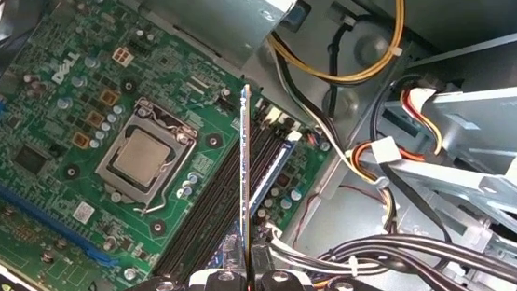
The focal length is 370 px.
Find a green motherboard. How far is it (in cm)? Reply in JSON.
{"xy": [97, 68], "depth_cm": 27.4}
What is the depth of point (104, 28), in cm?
27.6
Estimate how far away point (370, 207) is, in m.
0.30
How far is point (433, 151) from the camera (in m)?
0.21
